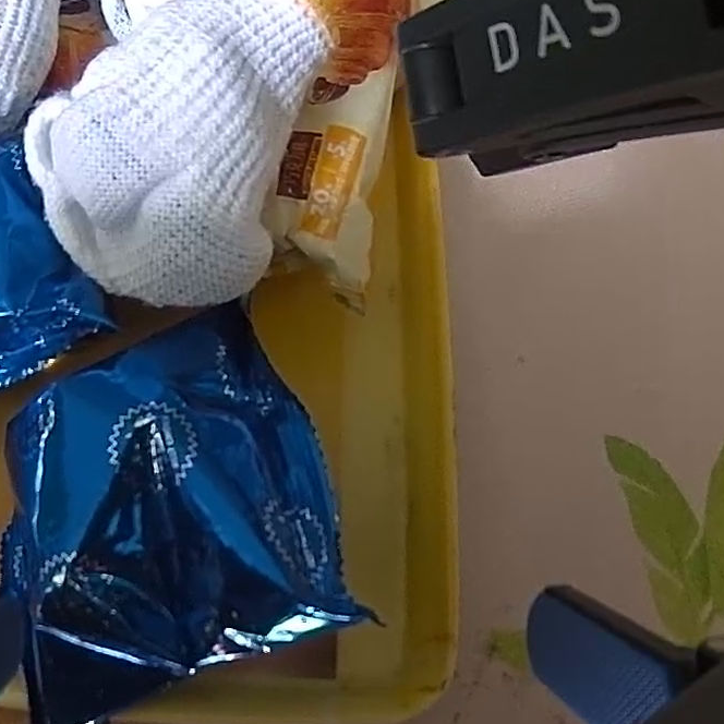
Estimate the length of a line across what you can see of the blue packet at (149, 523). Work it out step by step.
Real span ≈ 7.0 cm
Opposite edges: (87, 367), (206, 665)
Apparent span = √((206 - 87)² + (665 - 367)²) = 321 px
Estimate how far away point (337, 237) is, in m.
0.20
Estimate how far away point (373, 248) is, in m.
0.24
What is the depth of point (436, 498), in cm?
20.2
